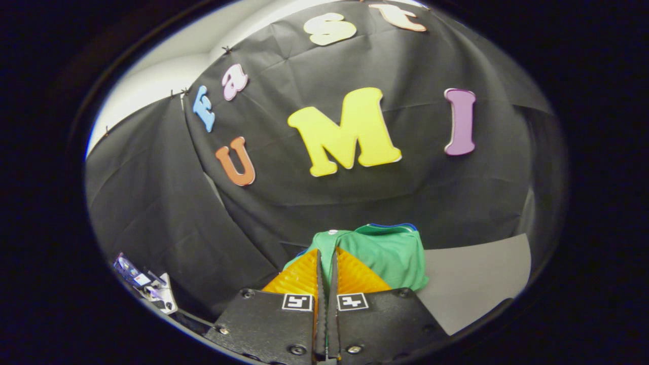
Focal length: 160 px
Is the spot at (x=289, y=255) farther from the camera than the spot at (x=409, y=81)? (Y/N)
Y
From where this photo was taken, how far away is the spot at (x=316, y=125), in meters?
0.569
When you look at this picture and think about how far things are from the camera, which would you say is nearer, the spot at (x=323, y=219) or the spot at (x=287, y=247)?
spot at (x=323, y=219)
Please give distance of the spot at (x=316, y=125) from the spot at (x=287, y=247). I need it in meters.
0.982
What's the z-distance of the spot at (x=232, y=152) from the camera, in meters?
0.815
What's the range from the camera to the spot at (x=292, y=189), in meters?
0.781
